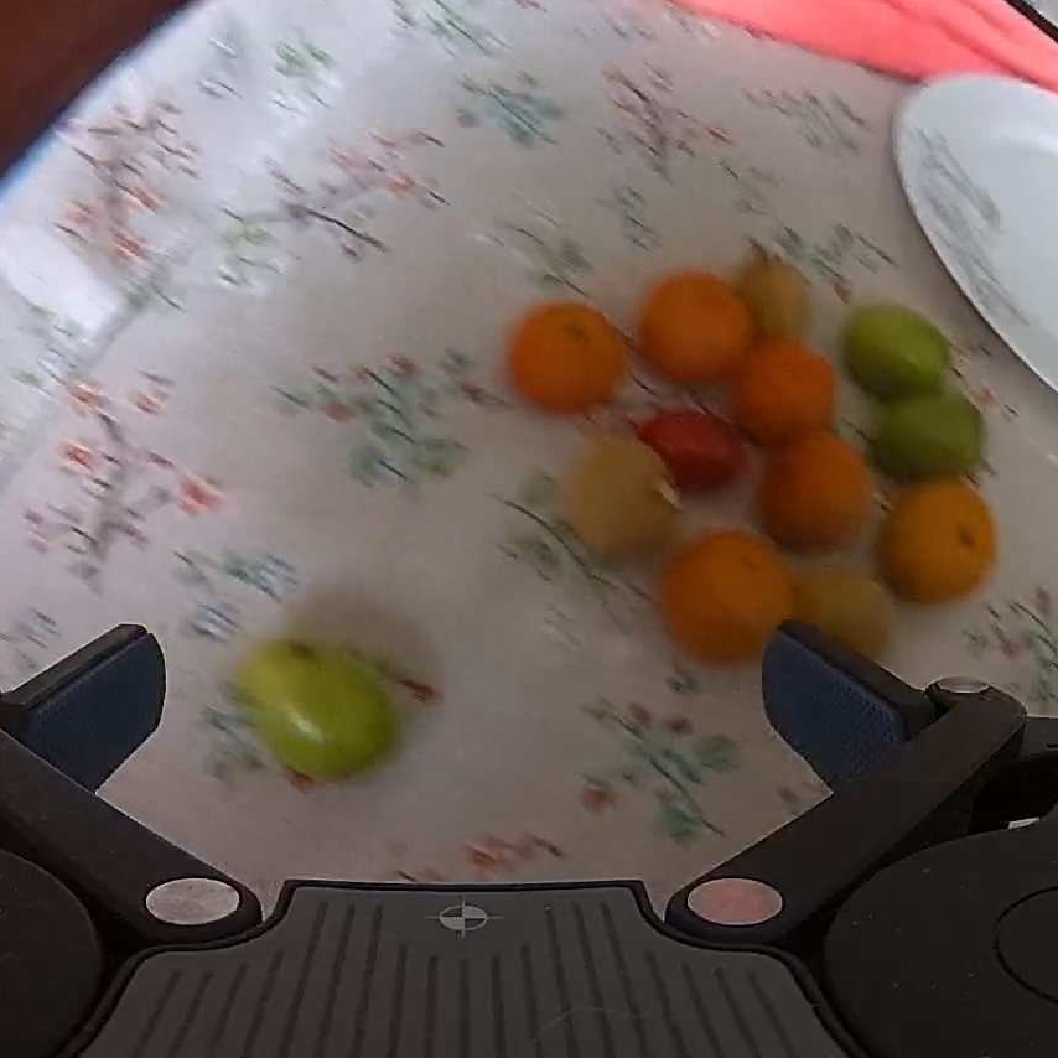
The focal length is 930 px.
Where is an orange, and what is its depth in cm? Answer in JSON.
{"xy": [722, 590], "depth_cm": 21.0}
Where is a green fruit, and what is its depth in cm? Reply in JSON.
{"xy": [323, 712], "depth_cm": 18.5}
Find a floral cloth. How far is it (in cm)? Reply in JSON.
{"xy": [200, 383], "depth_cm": 24.9}
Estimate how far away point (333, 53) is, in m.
0.321
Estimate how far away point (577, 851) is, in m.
0.196
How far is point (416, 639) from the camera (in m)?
0.219
